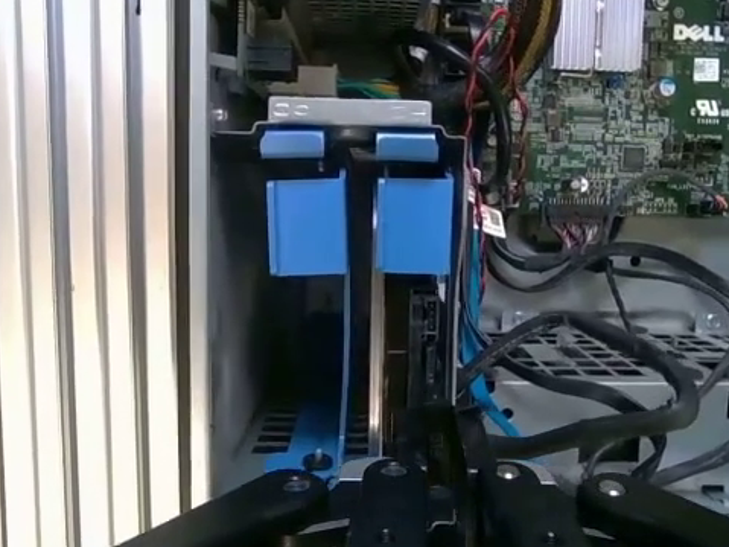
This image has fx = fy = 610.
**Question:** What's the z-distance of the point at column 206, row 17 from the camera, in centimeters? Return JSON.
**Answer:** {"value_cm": 14.7}

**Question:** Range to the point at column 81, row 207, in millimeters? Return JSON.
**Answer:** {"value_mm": 312}

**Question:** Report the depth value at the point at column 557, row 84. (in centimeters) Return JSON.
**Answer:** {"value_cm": 29.1}

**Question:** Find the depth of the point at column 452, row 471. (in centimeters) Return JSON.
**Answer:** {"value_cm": 13.3}

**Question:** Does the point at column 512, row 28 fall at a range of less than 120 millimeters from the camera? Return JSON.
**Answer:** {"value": false}

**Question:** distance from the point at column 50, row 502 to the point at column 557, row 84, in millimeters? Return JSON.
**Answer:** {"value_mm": 338}

